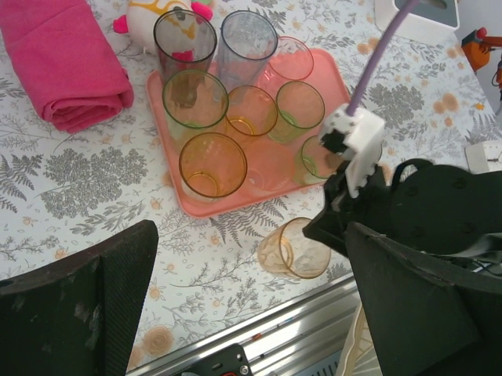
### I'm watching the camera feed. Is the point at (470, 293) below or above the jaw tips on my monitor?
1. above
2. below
2

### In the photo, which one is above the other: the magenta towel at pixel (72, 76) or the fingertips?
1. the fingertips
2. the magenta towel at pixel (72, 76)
2

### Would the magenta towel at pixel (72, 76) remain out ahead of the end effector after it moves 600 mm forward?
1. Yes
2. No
2

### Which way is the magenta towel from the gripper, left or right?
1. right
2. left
2

